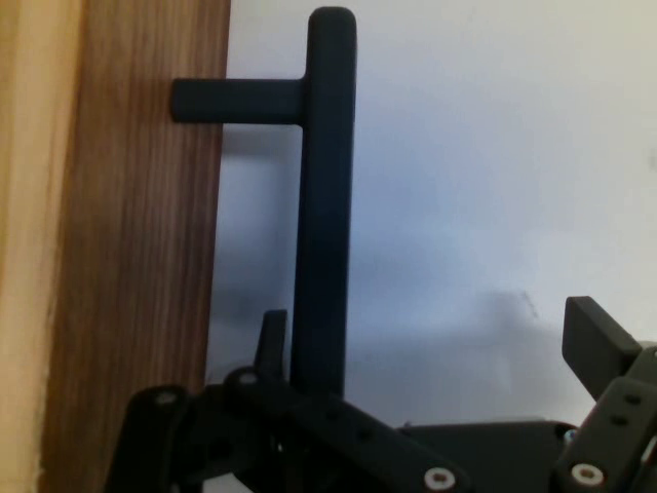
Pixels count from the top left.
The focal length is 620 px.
- Give me the depth of the handle seen at x=323, y=205. Give it in mm. Answer in a sentence.
- Seen from the camera, the handle seen at x=323, y=205 lies at a depth of 179 mm.
- What is the depth value of the spot at x=402, y=15 in mm? Answer in a sentence.
- The distance between the lens and the spot at x=402, y=15 is 245 mm.
- Given the spot at x=429, y=25 and the spot at x=332, y=202, return the one closer to the camera. Answer in a sentence.
- The spot at x=429, y=25 and the spot at x=332, y=202 differ in depth, and the closer of them is the spot at x=332, y=202.
- What depth does the camera see the spot at x=276, y=287 at in mm? Answer in a sentence.
- The range from the camera to the spot at x=276, y=287 is 233 mm.
- From where this photo was taken, how far away is the spot at x=548, y=402 in mm? Answer in a sentence.
- Seen from the camera, the spot at x=548, y=402 lies at a depth of 216 mm.
- Tell me the distance from the viewpoint to the spot at x=619, y=191. Give it in mm. Answer in a sentence.
- Measured from the camera, the spot at x=619, y=191 is 225 mm away.
